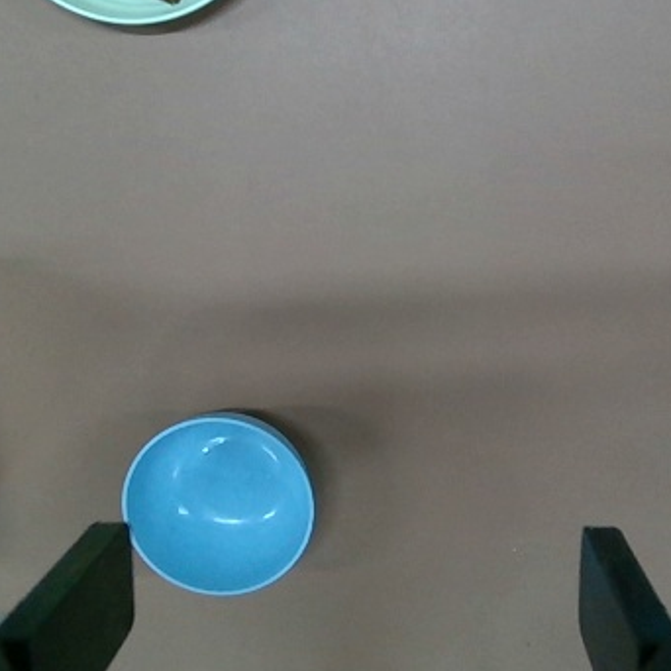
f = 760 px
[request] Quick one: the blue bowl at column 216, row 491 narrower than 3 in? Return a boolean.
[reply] False
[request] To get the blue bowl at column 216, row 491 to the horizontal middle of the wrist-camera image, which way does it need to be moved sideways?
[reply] right
